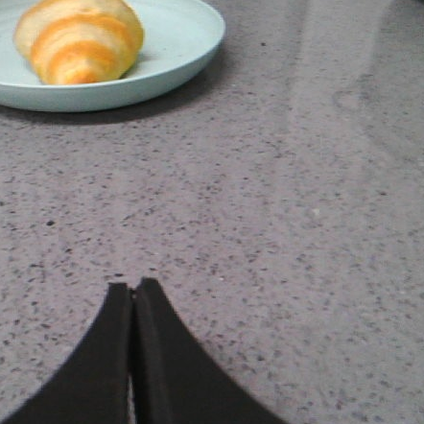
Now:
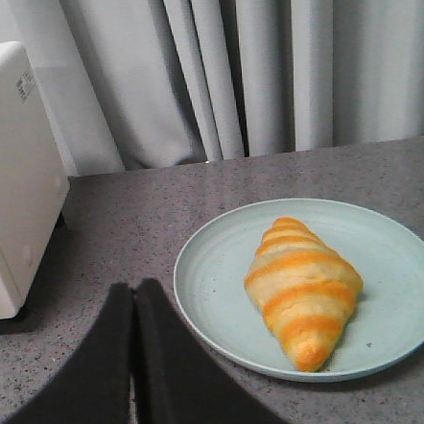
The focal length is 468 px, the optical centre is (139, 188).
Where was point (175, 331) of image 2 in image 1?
on the gripper
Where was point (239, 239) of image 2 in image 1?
hidden
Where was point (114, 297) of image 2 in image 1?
on the gripper
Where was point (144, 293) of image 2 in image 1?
on the gripper
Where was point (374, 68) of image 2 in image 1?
out of view
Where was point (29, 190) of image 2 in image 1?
out of view
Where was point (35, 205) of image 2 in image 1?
out of view
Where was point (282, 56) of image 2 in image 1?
out of view
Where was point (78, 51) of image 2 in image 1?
out of view
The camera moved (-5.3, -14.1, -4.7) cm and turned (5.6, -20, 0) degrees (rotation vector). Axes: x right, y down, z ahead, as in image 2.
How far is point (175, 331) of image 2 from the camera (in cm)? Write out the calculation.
Match in image 1: it moves with the camera, so can't triangulate
Depth ≈ 8.7 cm
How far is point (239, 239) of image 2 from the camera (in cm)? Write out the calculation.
Match in image 1: hidden, so can't triangulate
Depth ≈ 44.0 cm
